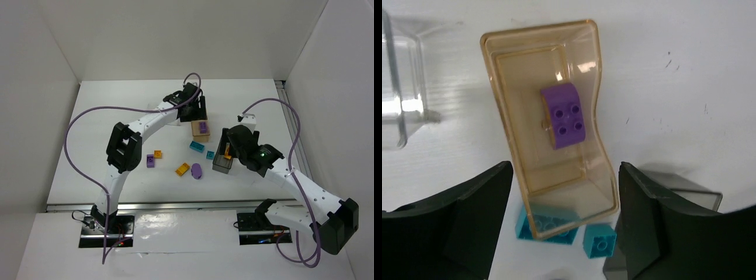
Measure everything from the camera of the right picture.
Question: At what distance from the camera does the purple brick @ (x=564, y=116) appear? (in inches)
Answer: 8.3in.

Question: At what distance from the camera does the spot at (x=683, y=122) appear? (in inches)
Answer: 11.3in.

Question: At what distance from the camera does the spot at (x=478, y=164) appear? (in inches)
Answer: 8.7in.

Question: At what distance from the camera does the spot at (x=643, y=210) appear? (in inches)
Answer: 3.8in.

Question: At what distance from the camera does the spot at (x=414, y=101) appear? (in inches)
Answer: 7.5in.

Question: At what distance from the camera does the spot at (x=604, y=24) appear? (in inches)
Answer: 8.9in.

